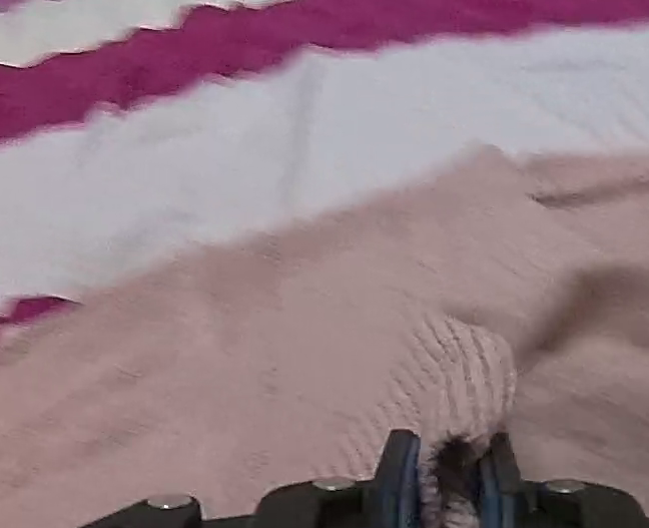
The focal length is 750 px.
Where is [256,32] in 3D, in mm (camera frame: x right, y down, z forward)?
(-54, -172, 542)

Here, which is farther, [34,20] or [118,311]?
[34,20]

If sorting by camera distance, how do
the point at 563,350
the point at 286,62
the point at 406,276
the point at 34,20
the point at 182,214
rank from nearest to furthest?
the point at 563,350
the point at 406,276
the point at 182,214
the point at 286,62
the point at 34,20

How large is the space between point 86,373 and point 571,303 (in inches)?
6.62

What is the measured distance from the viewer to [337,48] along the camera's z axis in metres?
0.476

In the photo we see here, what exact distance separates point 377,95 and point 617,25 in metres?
0.174

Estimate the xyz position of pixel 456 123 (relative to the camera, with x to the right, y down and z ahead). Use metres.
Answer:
(0.064, -0.070, 0.365)

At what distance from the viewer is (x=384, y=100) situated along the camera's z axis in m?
0.398

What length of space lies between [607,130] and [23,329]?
275mm

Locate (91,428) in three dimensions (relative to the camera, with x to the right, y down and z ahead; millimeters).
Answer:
(-79, 54, 239)

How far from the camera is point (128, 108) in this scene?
1.544 feet

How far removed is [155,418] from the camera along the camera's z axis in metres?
0.240

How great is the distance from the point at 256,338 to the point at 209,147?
16.6cm

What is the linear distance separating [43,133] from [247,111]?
157 millimetres

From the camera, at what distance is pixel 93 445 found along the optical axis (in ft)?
0.766

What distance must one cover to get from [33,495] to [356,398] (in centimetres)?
11.0

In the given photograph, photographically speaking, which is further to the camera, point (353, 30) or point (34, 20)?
point (34, 20)

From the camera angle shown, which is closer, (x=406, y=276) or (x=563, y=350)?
(x=563, y=350)

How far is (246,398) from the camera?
0.239 m

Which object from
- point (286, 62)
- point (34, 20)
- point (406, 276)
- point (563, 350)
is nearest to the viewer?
point (563, 350)

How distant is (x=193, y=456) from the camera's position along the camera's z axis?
0.733 ft

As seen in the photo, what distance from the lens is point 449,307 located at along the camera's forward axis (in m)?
0.251

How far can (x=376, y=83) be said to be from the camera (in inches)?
16.46
